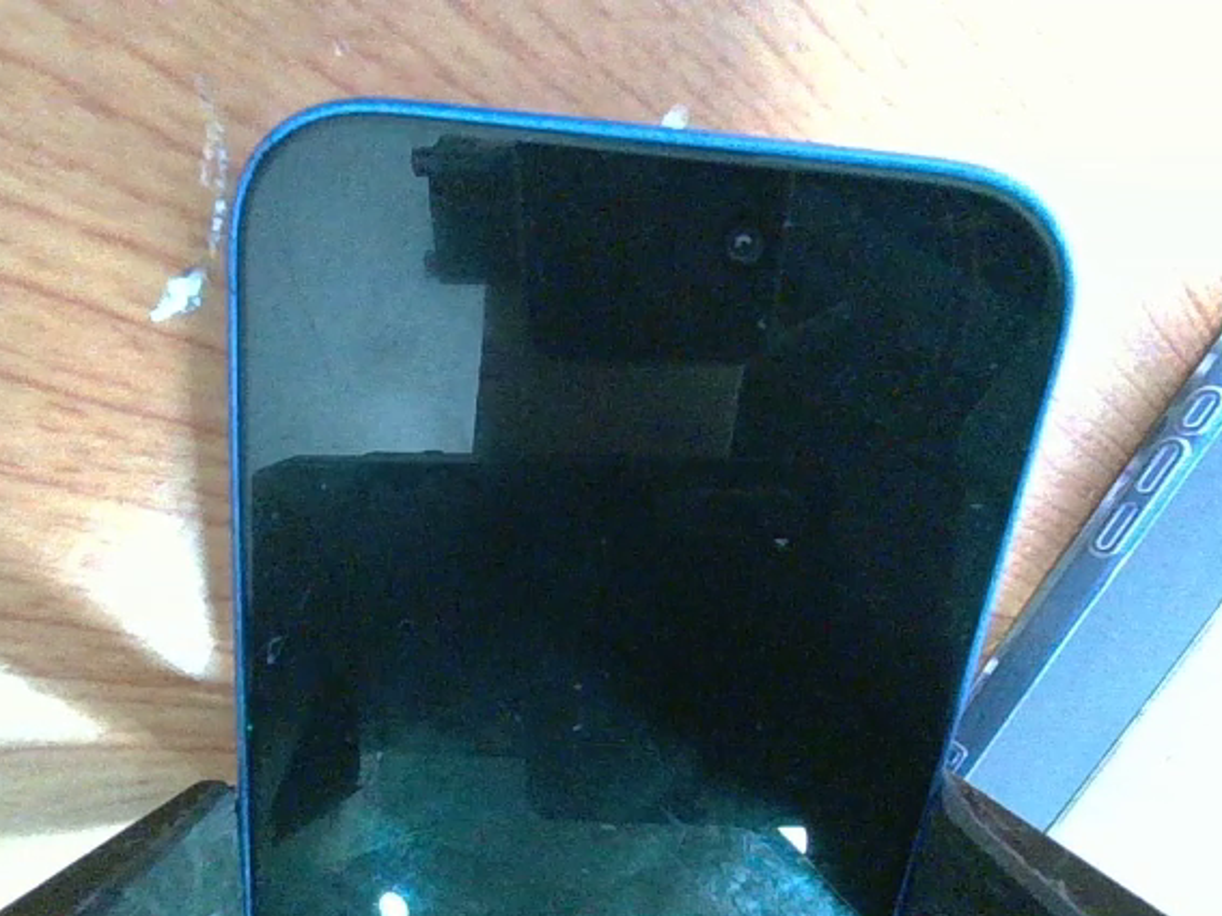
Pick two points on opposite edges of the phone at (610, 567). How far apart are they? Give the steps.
Physical size ≈ 7.0 cm
Edges: (235, 567), (994, 567)
Size in pixels = 994 - 235 = 759 px
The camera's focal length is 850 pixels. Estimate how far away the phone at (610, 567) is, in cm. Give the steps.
Distance = focal length * physical size / size in pixels = 850 * 7.0 / 759 = 7.8 cm
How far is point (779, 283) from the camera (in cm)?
7.0
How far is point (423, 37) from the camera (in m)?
0.08
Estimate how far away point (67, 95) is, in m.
0.07
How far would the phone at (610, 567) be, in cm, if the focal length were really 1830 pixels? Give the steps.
Distance = focal length * physical size / size in pixels = 1830 * 7.0 / 759 = 16.9 cm
